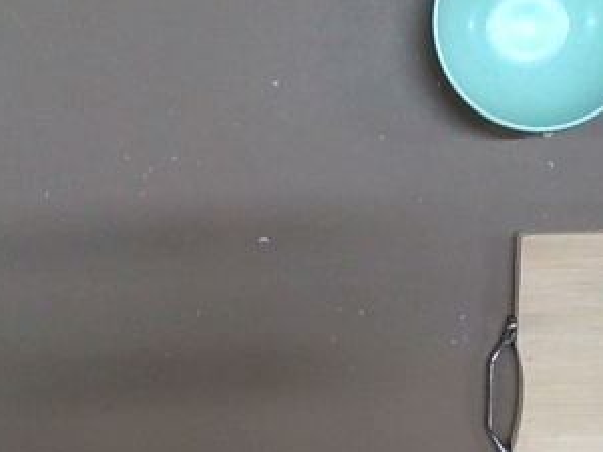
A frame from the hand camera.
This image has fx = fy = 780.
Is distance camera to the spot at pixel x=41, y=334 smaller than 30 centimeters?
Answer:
no
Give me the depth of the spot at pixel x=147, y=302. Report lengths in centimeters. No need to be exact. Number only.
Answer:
57
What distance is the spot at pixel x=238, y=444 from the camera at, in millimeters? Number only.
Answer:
583
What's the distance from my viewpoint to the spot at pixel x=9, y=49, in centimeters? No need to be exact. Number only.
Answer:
56
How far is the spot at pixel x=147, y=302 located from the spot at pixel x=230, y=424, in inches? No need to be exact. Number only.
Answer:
4
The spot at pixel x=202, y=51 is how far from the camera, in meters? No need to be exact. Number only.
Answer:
0.55
